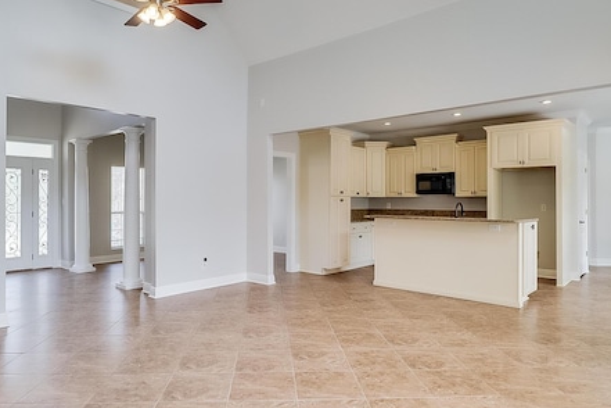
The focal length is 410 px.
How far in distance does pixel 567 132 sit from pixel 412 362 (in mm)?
5135

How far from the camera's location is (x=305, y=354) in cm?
331

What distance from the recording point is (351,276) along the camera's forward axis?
273 inches

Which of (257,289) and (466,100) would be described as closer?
(466,100)

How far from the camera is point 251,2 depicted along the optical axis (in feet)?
17.6

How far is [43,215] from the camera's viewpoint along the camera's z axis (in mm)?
7429

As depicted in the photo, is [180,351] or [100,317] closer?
[180,351]

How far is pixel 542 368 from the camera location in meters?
3.11

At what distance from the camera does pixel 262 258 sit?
20.3 ft

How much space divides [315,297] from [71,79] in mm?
3815

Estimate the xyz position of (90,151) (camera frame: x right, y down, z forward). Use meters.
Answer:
(-4.40, -1.06, 8.28)

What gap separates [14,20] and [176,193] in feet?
8.18

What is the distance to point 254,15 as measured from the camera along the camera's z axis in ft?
18.2

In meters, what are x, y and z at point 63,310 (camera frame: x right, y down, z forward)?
(-2.78, 1.22, 4.61)

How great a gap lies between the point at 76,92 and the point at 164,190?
1.50 meters

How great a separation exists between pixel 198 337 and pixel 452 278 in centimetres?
328

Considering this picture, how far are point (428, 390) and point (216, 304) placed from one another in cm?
286

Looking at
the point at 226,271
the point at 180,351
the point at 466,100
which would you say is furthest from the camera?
the point at 226,271

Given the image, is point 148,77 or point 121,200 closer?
point 148,77

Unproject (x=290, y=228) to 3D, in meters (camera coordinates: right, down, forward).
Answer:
(-0.28, 0.43, 7.34)

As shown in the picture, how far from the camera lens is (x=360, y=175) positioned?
7.91 metres

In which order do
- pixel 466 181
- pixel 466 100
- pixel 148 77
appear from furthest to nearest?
pixel 466 181 > pixel 148 77 > pixel 466 100

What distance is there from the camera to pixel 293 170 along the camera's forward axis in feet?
24.2
